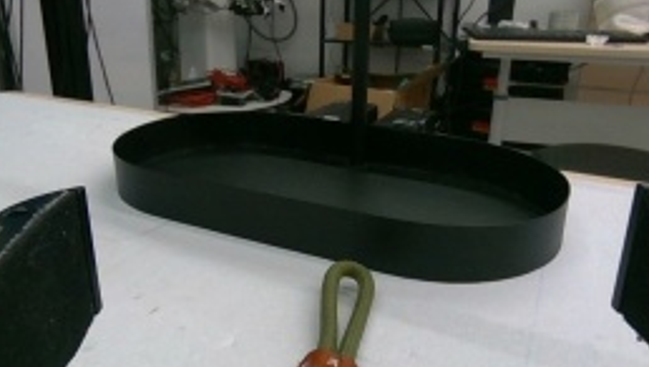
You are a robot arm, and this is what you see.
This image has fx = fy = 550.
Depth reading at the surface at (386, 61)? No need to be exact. about 3.2 meters
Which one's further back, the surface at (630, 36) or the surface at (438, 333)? the surface at (630, 36)
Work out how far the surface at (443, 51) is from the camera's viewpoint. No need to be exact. about 3.1 meters
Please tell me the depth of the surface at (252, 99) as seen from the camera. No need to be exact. about 4.0 meters
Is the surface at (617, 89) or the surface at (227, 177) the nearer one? the surface at (227, 177)
